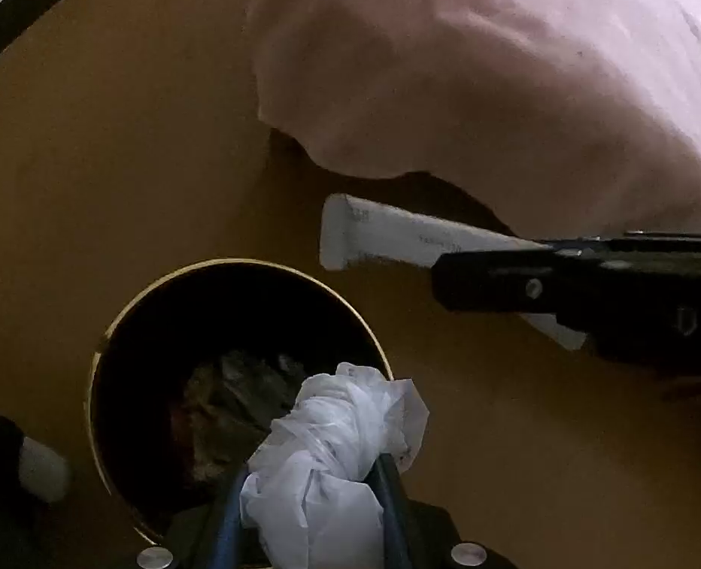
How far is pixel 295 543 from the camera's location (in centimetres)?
8.8

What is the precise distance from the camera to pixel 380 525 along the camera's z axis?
0.293 feet

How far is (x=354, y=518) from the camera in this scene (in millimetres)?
90

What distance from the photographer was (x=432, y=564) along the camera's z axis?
0.068 metres

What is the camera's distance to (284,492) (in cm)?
9.1

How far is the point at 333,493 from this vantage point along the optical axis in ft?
0.304

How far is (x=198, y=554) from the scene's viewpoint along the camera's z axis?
0.066 meters

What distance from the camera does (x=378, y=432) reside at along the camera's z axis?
116mm

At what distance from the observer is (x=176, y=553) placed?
66 millimetres
